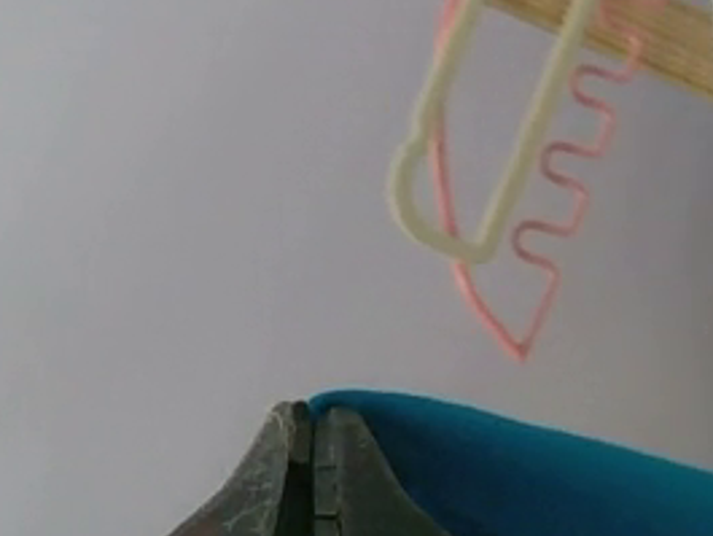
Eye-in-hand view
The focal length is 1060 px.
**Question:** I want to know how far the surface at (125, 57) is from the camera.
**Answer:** 847 millimeters

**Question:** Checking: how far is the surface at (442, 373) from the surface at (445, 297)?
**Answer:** 63 millimeters

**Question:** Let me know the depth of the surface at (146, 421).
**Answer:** 845 millimeters

